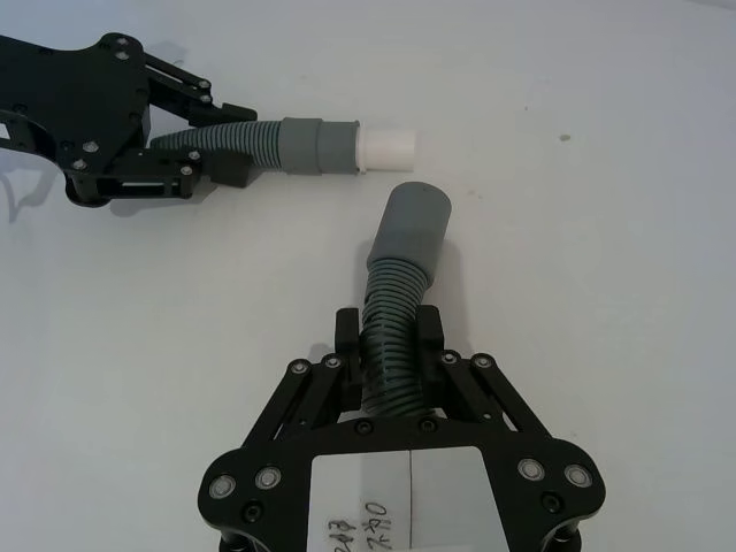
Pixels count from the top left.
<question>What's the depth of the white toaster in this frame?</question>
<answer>This image doesn't seem to have a white toaster in it.</answer>
<question>Please report the distance between the lens and the white spigot.</question>
<answer>0.195 m</answer>
<question>How far off is the spot at 234,227 from whoever took this picture?</question>
<answer>0.202 m</answer>
